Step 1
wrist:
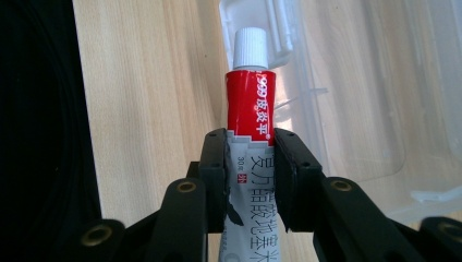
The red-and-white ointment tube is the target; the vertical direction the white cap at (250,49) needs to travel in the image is down.
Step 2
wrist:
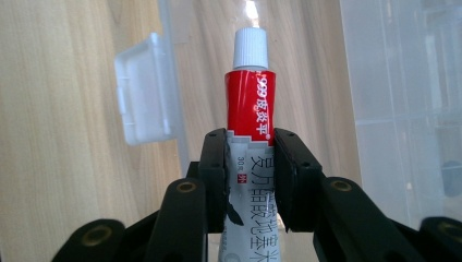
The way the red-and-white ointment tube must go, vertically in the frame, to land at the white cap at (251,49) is up.
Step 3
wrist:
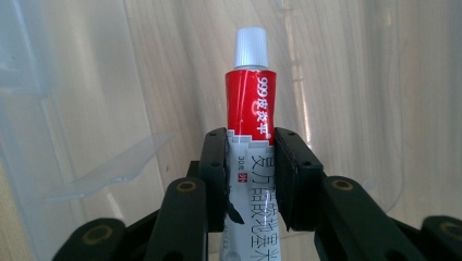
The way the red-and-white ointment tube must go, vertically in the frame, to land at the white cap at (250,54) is up.
